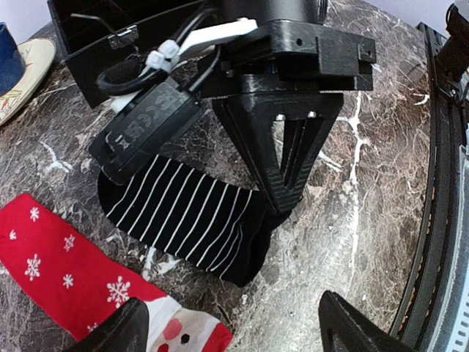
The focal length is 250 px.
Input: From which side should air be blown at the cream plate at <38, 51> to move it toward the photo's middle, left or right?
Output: left
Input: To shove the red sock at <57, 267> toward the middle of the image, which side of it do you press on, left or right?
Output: left
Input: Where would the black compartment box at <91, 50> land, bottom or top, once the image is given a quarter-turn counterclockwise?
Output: bottom
